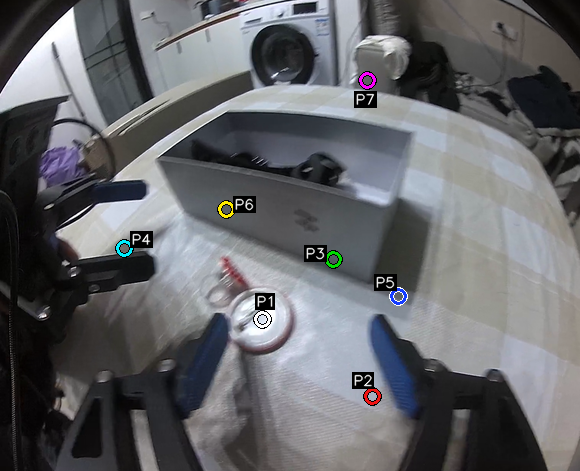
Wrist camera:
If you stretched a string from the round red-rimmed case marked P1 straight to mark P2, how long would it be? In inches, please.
3.1 in
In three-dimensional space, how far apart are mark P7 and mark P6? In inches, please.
42.3 in
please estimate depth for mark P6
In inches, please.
6.6 in
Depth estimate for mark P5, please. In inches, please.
5.3 in
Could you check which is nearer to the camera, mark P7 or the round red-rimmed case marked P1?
the round red-rimmed case marked P1
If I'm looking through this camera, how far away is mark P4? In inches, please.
7.8 in
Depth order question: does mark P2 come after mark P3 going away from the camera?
no
